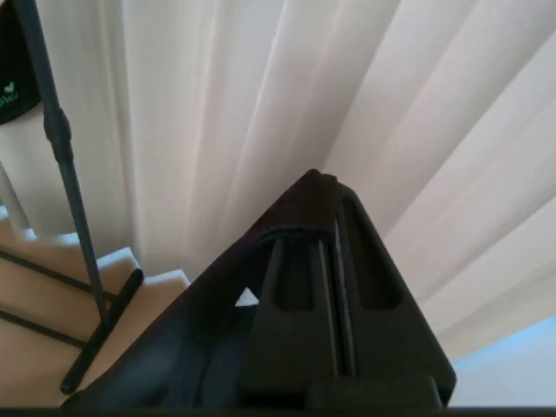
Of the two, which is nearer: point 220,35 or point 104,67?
point 220,35

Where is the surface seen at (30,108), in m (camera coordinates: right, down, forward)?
(-0.529, -0.215, 0.829)

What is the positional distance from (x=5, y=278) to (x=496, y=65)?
1406 mm

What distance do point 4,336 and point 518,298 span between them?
1361 mm

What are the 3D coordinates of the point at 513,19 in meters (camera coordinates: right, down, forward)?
(0.291, -0.234, 0.450)

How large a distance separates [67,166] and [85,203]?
481mm

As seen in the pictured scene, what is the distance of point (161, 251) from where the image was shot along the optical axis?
1.20 m

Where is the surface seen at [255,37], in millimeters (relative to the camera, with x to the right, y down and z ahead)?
(-33, -261, 577)

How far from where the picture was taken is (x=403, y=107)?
58.3 centimetres

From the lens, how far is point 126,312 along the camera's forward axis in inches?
48.18

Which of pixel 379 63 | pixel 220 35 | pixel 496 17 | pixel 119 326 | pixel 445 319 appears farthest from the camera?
pixel 119 326

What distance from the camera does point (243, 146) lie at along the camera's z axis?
724 mm

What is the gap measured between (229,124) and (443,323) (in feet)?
2.51

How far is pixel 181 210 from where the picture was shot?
104.7cm

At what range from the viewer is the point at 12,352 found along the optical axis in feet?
3.55

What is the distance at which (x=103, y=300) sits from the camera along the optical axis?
102.6 cm

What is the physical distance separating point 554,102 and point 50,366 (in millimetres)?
1317

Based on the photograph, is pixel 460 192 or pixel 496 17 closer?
pixel 496 17

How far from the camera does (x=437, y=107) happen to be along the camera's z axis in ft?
1.86

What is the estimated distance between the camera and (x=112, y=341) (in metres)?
1.16

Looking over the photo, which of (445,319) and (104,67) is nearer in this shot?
(104,67)

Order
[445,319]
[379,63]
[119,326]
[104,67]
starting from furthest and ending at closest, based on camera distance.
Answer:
[119,326] > [445,319] > [104,67] > [379,63]

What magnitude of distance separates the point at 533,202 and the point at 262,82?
0.51 m
